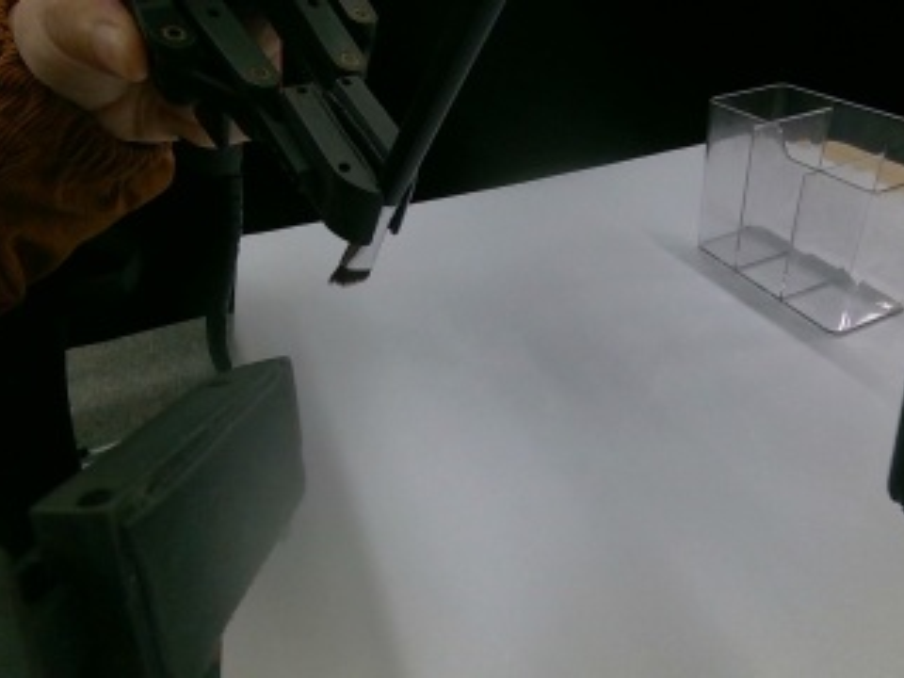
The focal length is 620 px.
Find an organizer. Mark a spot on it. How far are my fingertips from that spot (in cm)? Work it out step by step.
Where the fingertips would meet: at (587, 374), depth ~ 11.2 cm
Organizer: at (806, 221), depth ~ 32.6 cm
Forward = object depth - fingertip depth = 32.6 - 11.2 = 21.4 cm
Right of the fingertips ~ 13.4 cm
Down from the fingertips ~ -6.9 cm
Straight-line distance = sqrt(forward**2 + right**2 + down**2) = sqrt(21.4**2 + 13.4**2 + (-6.9)**2) = 26.2 cm
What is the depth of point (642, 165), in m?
0.56
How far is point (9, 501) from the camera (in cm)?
37.4
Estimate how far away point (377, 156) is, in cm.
16.1
